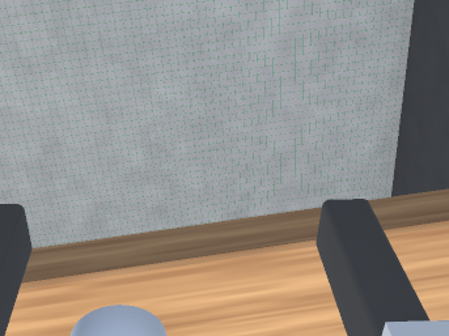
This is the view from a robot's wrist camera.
Operator: would 18 cm of forward travel leave the gripper short of the point at (136, 259)
True or false?
Robot: false
Operator: which way to nudge the arm for the point at (136, 259), left or right
Robot: left
